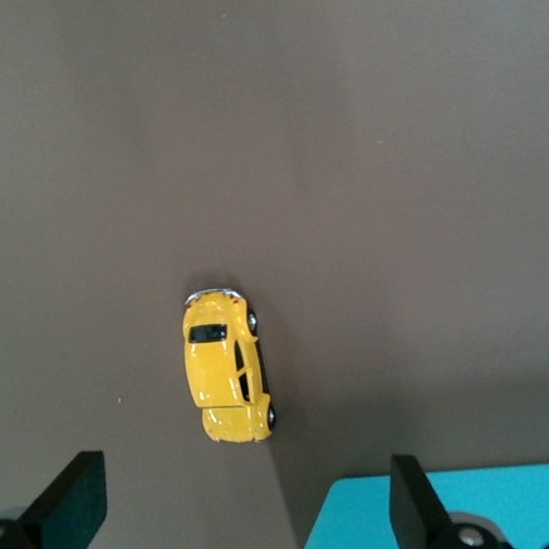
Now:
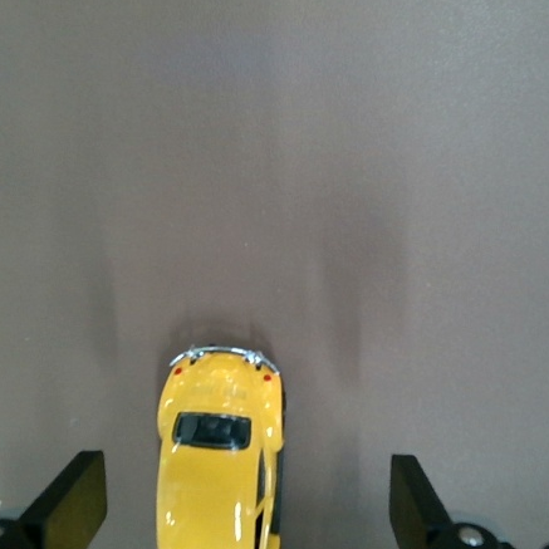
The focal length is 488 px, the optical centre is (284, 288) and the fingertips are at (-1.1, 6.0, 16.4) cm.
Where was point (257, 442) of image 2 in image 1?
[232, 336]
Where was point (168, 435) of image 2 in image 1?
[187, 340]
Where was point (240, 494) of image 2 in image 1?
[227, 364]
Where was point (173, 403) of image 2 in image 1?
[188, 323]
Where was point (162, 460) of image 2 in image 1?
[187, 353]
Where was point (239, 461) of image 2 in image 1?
[222, 347]
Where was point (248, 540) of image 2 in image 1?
[237, 388]
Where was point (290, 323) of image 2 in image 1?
[247, 269]
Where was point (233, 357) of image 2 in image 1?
[217, 293]
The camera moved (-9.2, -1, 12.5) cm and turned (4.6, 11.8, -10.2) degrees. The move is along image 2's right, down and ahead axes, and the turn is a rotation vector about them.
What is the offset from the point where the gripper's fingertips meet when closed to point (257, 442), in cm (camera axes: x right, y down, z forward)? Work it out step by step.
Match in image 1: (232, 336)
Lens distortion: small
With the camera's turn undone = (232, 336) rotated by (-4.6, -11.8, 10.2) degrees = (114, 359)
Disparity in x = 114 − 257 = -143 px
Pixels from centre = 114 − 284 = -170 px
Depth = (focal length × move right − pixels from centre × move ahead) / disparity = (488 × (-9.2) − (-170) × 12.5) / (-143) = (-4489.6 − (-2125)) / (-143) = -2364.6 / (-143) = 16.5 cm
Right of the camera = (x − centre x) × depth / focal length = (257 − 284) × 16.5 / 488 = -0.9 cm
Down from the camera = (y − centre y) × depth / focal length = (442 − 288) × 16.5 / 488 = 5.2 cm
From the fingertips = (right, down, depth) − fingertips = (-0.9, 5.2, 16.5) − (-1.1, 6.0, 16.4) = (0.2, -0.8, 0.1) cm
Would the fingertips close on that exact spot? yes
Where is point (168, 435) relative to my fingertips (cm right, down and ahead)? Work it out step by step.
Match in image 1: (187, 340)
Lens distortion: small
With the camera's turn undone = (187, 340) rotated by (-4.6, -11.8, 10.2) degrees = (63, 356)
Disparity in x = 63 − 168 = -105 px
Pixels from centre = 63 − 284 = -221 px
Depth = (focal length × move right − pixels from centre × move ahead) / disparity = (488 × (-9.2) − (-221) × 12.5) / (-105) = (-4489.6 − (-2762.5)) / (-105) = -1727.1 / (-105) = 16.4 cm
Right of the camera = (x − centre x) × depth / focal length = (168 − 284) × 16.4 / 488 = -3.9 cm
Down from the camera = (y − centre y) × depth / focal length = (435 − 288) × 16.4 / 488 = 4.9 cm
From the fingertips = (right, down, depth) − fingertips = (-3.9, 4.9, 16.4) − (-1.1, 6.0, 16.4) = (-2.8, -1.1, 0.0) cm
Would the fingertips close on that exact spot? maybe
